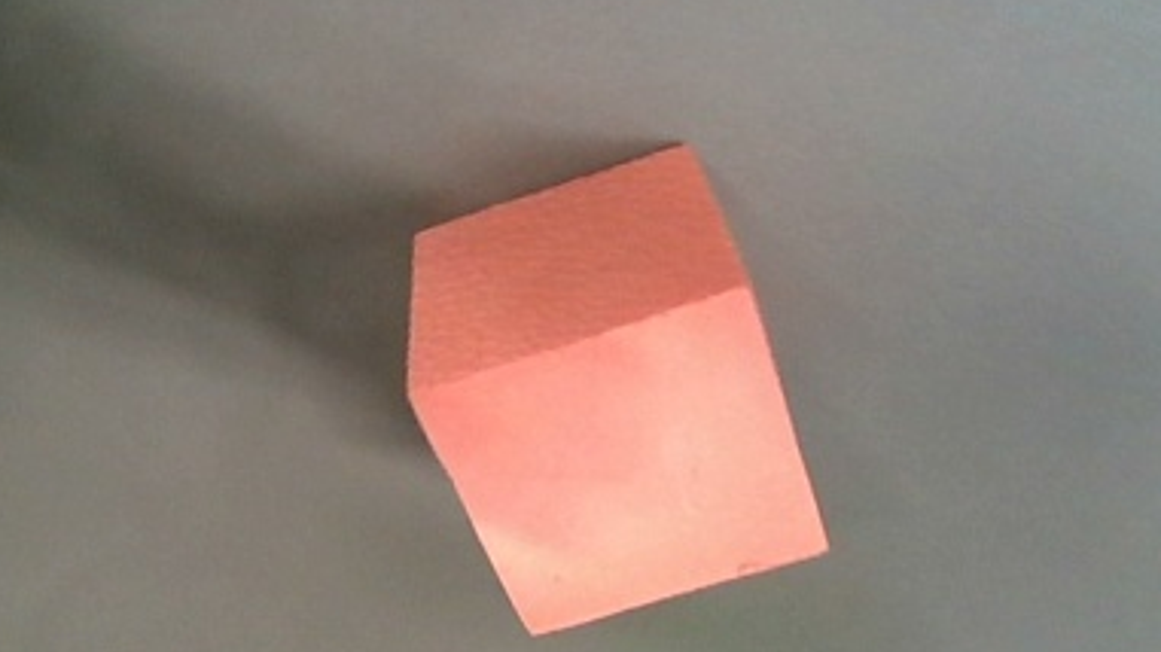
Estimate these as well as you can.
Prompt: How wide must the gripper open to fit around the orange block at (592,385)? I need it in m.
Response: About 0.057m.

